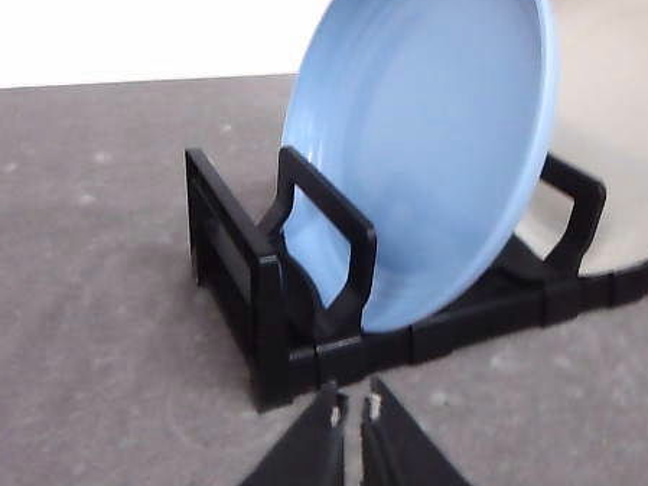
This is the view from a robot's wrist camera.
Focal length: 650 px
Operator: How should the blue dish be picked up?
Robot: Grip it gently by the rim and lift it straight up out of its slot so it doesn't catch on the holder.
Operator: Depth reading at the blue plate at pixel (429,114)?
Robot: approx. 32.5 centimeters
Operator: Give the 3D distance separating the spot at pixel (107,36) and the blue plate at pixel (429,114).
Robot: approx. 46.0 centimeters
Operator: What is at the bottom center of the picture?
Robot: It is the tips of the dark gripper's two fingers.
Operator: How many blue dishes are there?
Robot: Just one.
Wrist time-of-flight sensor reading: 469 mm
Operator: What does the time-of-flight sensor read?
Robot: The time-of-flight sensor reads 469 mm.
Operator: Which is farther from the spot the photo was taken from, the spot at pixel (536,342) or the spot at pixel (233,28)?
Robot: the spot at pixel (233,28)
